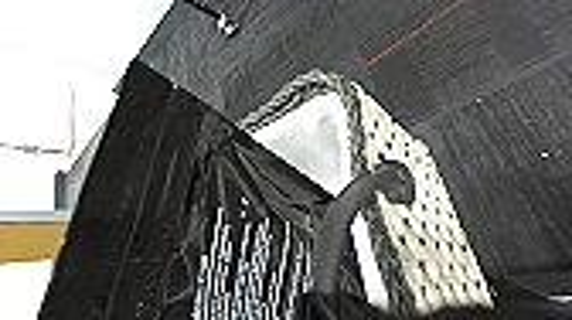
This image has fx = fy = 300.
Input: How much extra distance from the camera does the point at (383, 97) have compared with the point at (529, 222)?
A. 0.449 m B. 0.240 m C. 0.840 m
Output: B. 0.240 m
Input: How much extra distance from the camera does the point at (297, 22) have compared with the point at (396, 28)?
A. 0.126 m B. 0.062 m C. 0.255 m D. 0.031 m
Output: C. 0.255 m
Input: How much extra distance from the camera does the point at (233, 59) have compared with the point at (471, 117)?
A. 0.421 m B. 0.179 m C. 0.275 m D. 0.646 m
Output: D. 0.646 m
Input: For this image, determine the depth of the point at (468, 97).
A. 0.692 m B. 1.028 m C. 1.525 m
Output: A. 0.692 m
